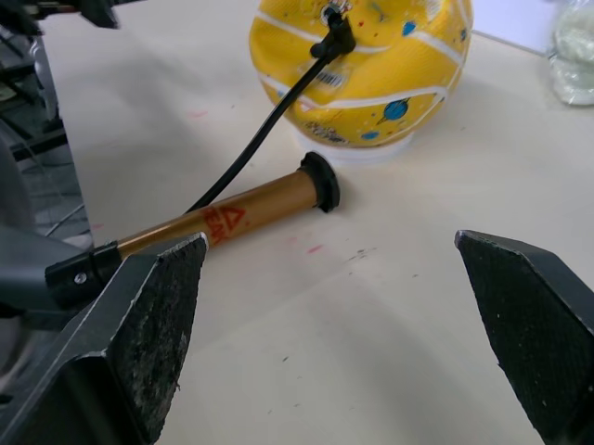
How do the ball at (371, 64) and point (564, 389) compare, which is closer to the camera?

point (564, 389)

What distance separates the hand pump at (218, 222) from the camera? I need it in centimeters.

23.6 cm

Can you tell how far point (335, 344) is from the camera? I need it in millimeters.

210 mm

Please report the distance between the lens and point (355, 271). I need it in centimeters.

24.4 cm

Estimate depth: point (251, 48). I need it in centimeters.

30.7 cm

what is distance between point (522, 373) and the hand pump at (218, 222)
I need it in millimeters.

190 mm

